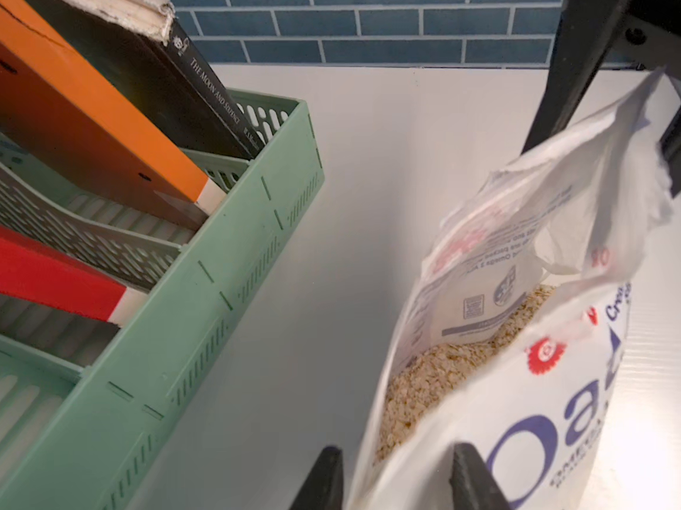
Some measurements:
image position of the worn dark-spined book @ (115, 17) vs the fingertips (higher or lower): Higher.
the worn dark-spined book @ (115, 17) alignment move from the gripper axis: 141 mm to the left; 87 mm up.
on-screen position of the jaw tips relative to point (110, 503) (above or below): Above.
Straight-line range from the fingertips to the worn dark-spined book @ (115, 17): 228 mm.
